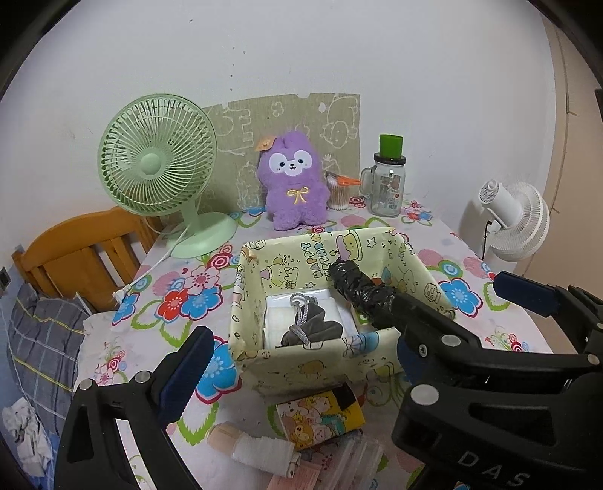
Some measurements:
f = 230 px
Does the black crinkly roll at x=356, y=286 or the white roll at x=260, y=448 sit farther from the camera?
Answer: black crinkly roll
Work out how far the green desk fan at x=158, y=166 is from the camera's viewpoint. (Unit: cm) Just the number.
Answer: 27.9
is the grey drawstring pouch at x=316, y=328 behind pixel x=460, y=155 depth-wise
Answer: no
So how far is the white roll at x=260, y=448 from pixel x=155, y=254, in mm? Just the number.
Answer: 467
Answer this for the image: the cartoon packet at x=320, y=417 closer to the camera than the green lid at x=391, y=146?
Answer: yes
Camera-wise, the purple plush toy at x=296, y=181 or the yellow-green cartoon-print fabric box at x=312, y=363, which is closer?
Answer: yellow-green cartoon-print fabric box
